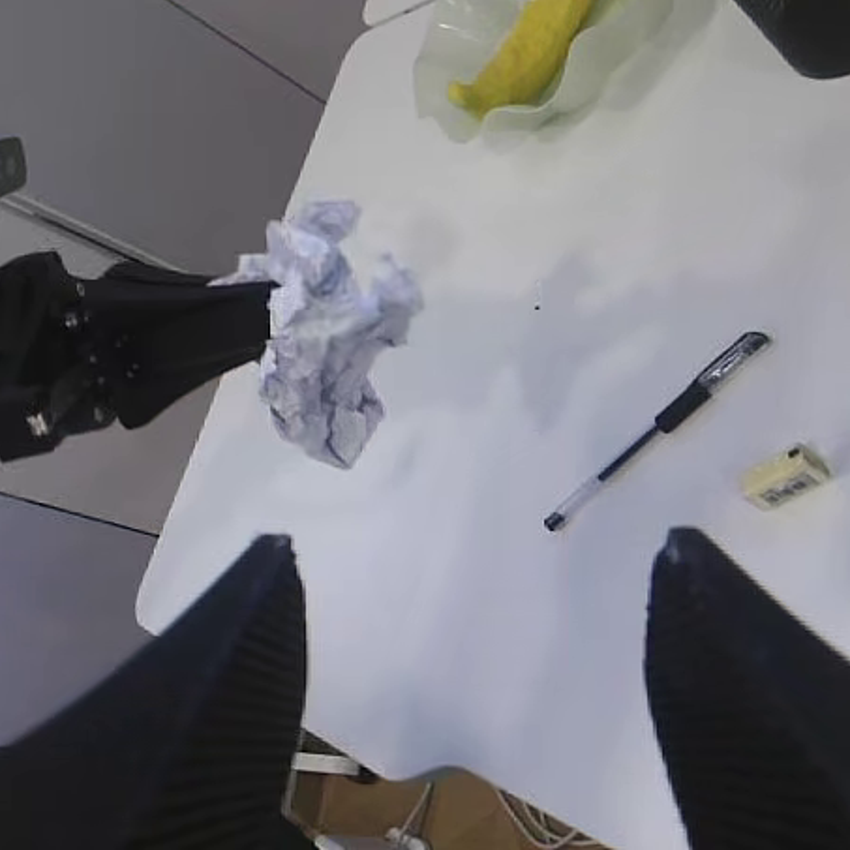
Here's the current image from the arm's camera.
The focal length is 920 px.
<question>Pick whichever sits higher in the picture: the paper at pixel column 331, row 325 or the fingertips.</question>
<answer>The paper at pixel column 331, row 325.</answer>
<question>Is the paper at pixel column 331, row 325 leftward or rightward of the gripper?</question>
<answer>Left.</answer>
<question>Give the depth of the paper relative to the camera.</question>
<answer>36.5 cm.</answer>
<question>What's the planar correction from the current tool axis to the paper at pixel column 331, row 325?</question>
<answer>Left 5.0 cm / down 6.4 cm.</answer>
